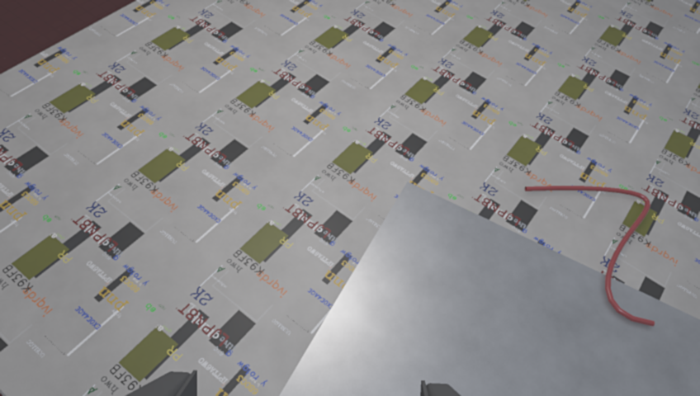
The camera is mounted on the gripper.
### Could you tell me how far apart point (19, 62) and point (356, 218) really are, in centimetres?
163.6 cm

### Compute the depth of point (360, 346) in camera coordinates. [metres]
0.538 m

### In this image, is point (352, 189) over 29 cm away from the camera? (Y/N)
Y

